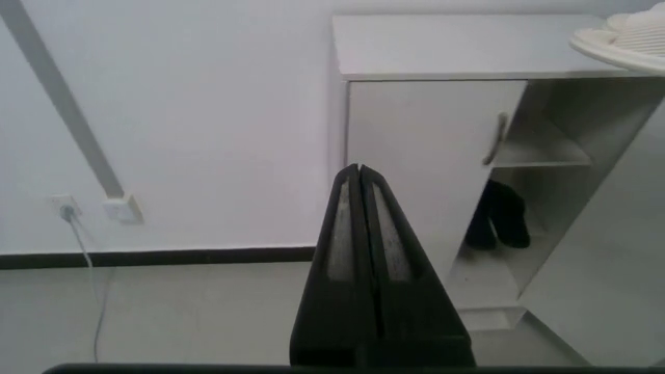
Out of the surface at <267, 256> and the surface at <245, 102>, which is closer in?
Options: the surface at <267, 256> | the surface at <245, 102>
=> the surface at <245, 102>
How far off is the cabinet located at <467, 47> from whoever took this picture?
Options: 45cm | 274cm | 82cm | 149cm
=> 45cm
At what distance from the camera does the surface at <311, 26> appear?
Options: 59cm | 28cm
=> 59cm
